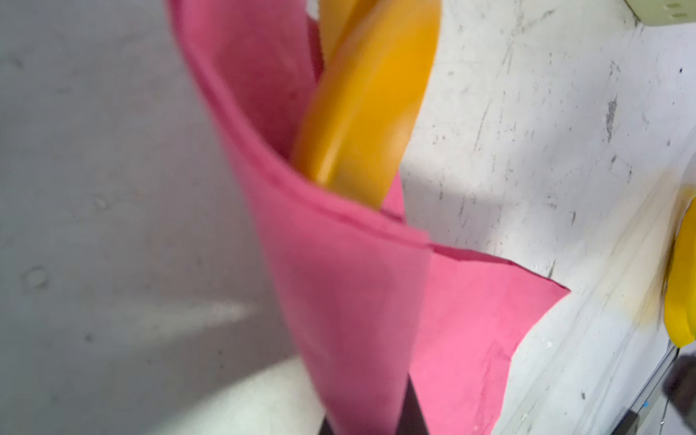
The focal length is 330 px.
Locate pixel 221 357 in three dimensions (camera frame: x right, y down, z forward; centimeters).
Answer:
(-3.4, 3.6, 9.9)

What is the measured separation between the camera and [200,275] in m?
0.090

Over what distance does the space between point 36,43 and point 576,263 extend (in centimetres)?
27.5

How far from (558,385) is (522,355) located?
8.0cm

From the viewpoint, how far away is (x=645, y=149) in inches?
10.21

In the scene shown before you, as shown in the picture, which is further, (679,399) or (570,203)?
(570,203)

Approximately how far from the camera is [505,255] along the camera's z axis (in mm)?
168

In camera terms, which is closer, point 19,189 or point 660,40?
point 19,189

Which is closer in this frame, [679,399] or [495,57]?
[679,399]

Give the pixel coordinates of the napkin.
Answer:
[345,312]

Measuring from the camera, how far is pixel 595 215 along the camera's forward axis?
0.226 meters

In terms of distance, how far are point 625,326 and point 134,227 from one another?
421 mm

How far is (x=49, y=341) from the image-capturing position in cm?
7.7

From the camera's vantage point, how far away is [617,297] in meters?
0.290

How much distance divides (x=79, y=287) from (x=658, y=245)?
47.3 centimetres

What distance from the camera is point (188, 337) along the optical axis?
9.2 cm

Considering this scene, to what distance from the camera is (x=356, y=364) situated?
0.065m

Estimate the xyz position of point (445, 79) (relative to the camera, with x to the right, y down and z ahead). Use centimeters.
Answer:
(3.7, -4.9, 12.0)
